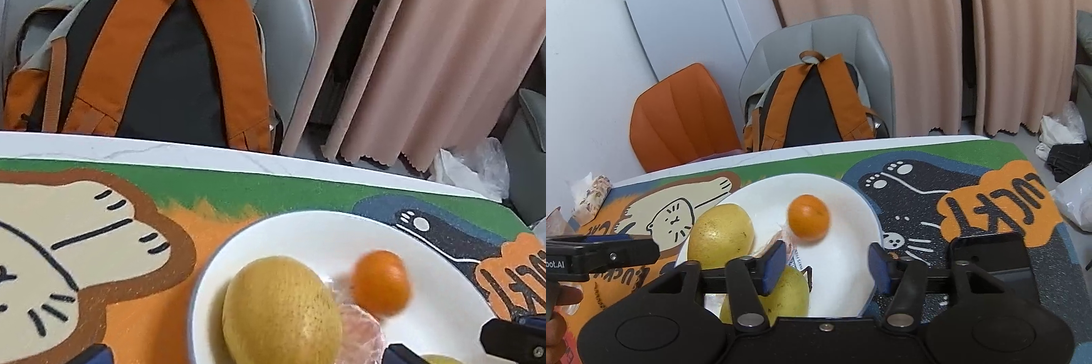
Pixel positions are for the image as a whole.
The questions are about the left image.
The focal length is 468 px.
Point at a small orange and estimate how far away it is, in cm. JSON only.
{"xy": [380, 280], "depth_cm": 28.0}
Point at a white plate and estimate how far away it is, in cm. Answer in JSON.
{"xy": [440, 311], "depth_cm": 30.1}
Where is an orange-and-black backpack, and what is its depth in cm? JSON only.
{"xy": [155, 66], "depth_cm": 55.9}
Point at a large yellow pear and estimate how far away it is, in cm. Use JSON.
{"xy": [280, 326], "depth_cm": 21.0}
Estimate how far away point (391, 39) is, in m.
1.481
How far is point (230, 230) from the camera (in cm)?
33.7
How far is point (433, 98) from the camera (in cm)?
172.1
